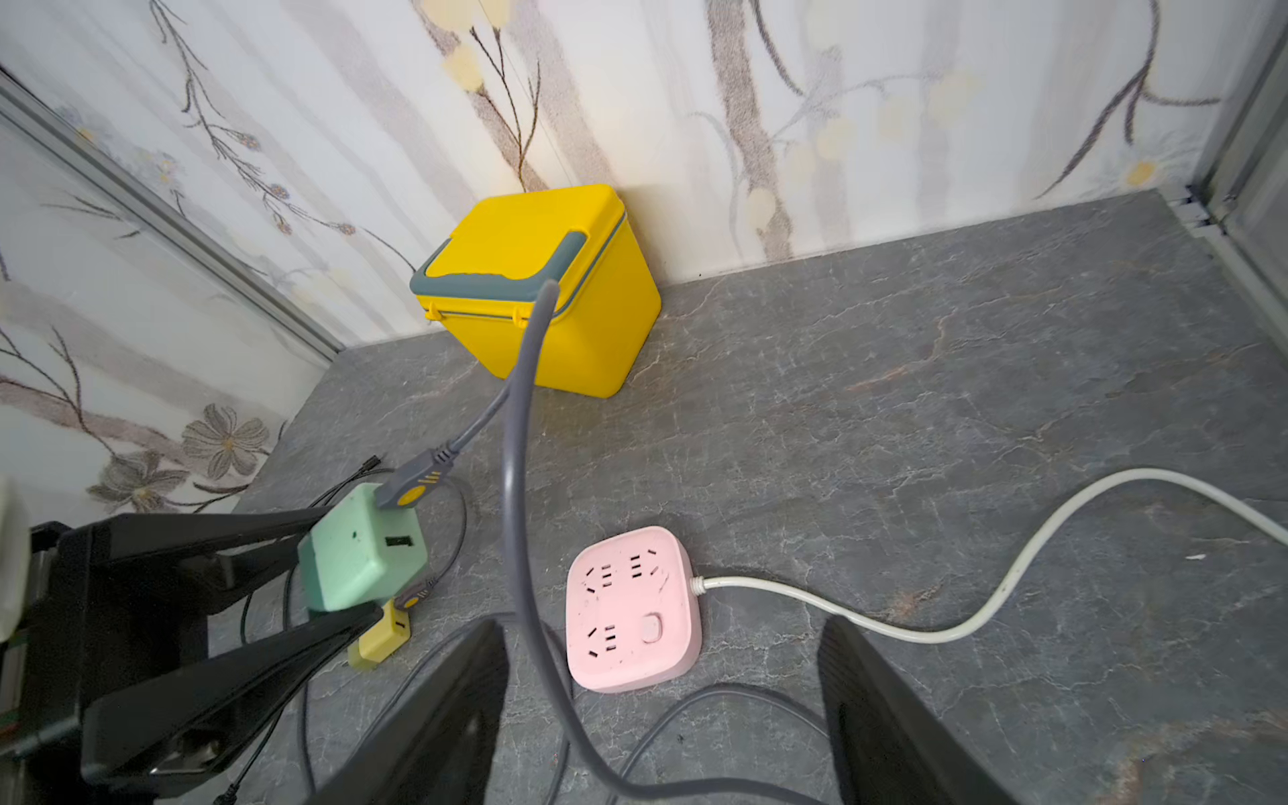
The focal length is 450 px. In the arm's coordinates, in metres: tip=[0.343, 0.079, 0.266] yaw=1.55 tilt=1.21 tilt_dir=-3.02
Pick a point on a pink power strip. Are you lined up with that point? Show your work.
Pink power strip: pixel (632, 602)
Spot straight below the gripper: (811, 759)
Offset right in the image ~ -0.104 m
Offset up in the image ~ 0.086 m
Image right, in the arm's axes = (cos(yaw), sin(yaw)) = (cos(1.55), sin(1.55)) = (0.021, 1.000)
Image up, in the arm's axes = (-sin(yaw), cos(yaw)) = (-1.000, 0.021)
Move = offset right * image right + offset up * image up = -0.104 * (0.021, 1.000) + 0.086 * (-1.000, 0.021) = (-0.088, -0.102) m
Target = tip + move = (0.343, 0.079) + (-0.088, -0.102) = (0.255, -0.023) m
Distance to move = sqrt((-0.088)**2 + (-0.102)**2) = 0.135 m
Lined up (within 0.02 m)? 0.135 >= 0.02, so no
